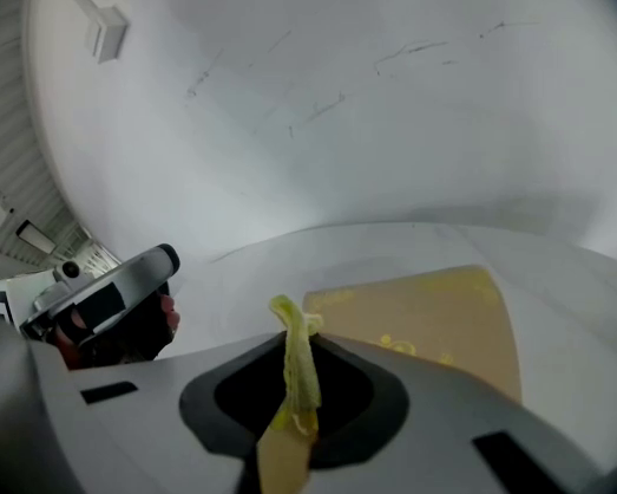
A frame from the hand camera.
Along the viewing direction, how far away is the cloth at (300, 365)?
Answer: 3 inches
depth of the spot at pixel (435, 108)
Answer: 6 inches
depth of the spot at pixel (255, 95)
Answer: 7 inches
Quick one: depth of the spot at pixel (366, 232)?
Answer: 10 inches
Looking at this photo, is the spot at pixel (411, 112) farther from the camera than the spot at pixel (289, 208)? Reply YES or NO.
Answer: NO
how about the spot at pixel (355, 147), is it farther than 6.4 inches from the camera
Reply YES or NO.
Answer: YES
